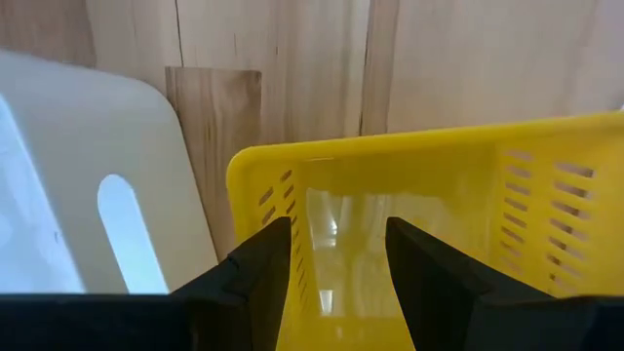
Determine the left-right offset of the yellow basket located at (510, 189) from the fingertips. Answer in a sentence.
The left/right gap between the gripper fingers and the yellow basket located at (510, 189) measures 7.6 cm to the right.
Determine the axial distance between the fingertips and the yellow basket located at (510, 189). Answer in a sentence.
Along the gripper's pointing direction, the yellow basket located at (510, 189) lies ahead of the fingertips by 3.1 cm.
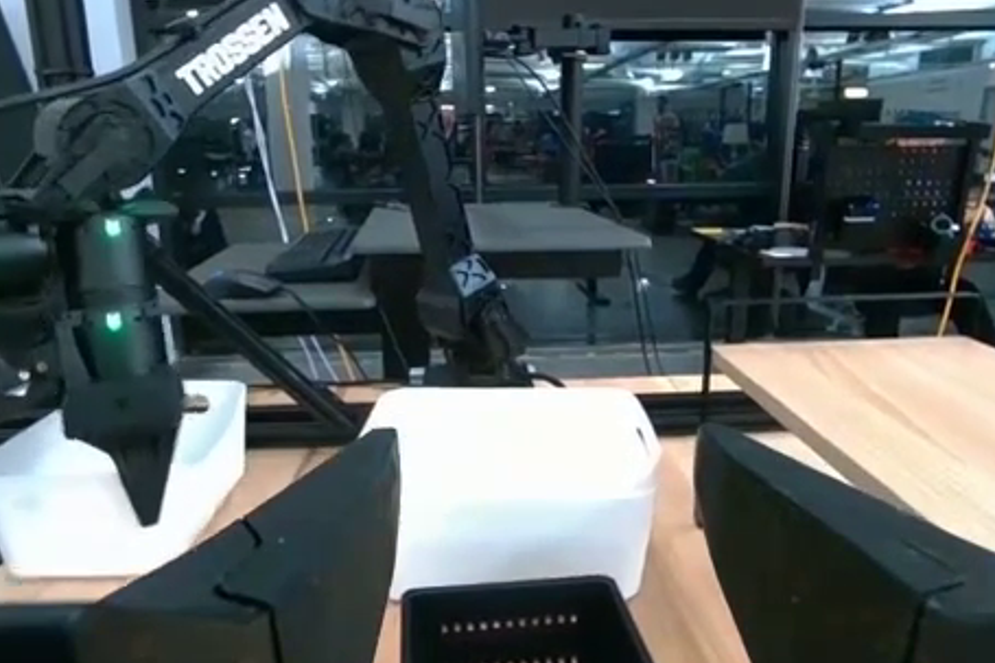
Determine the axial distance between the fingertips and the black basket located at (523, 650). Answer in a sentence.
Along the gripper's pointing direction, the black basket located at (523, 650) lies ahead of the fingertips by 19.9 cm.
